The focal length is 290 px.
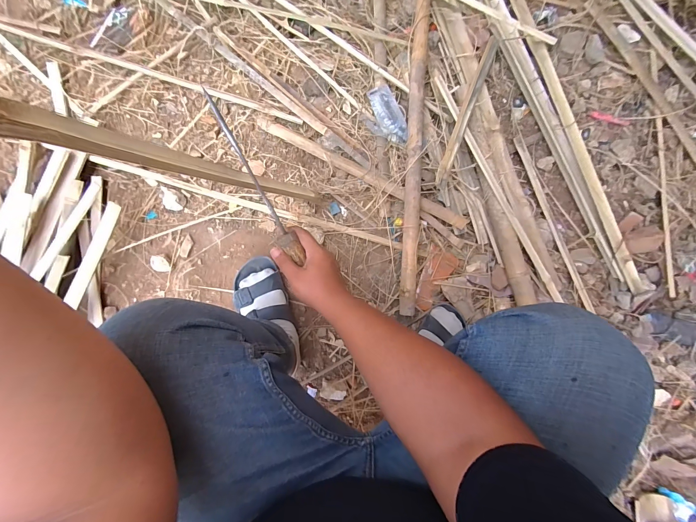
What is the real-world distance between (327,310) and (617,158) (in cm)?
81.0

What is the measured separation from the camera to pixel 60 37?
0.664 meters

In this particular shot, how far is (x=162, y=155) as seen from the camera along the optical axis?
316 millimetres

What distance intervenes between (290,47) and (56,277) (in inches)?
27.30

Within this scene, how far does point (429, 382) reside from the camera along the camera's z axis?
289 mm

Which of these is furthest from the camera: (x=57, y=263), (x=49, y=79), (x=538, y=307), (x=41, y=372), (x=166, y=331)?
(x=49, y=79)

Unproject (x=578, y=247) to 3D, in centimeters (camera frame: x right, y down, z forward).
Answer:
(55.6, -3.3, 70.8)

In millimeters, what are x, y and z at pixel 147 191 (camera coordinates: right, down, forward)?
(-465, -161, 682)

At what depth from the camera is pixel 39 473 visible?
0.511 ft

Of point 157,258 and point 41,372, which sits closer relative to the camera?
point 41,372

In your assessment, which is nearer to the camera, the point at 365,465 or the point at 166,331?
the point at 166,331

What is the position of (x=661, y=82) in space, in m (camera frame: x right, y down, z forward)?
(0.751, -0.429, 0.704)

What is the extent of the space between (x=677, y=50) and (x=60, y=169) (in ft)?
4.735

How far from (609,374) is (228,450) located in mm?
354

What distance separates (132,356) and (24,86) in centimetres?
85.3

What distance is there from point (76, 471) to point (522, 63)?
97.1cm

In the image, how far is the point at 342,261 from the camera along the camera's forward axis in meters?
0.697

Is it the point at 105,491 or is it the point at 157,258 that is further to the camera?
the point at 157,258

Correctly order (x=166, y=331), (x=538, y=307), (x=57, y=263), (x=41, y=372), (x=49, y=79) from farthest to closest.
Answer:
(x=49, y=79) > (x=57, y=263) > (x=538, y=307) > (x=166, y=331) > (x=41, y=372)

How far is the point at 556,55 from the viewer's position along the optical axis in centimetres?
72.0

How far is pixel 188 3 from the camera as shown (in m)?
0.685

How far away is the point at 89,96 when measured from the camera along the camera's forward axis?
0.668 m

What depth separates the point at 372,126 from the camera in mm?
673
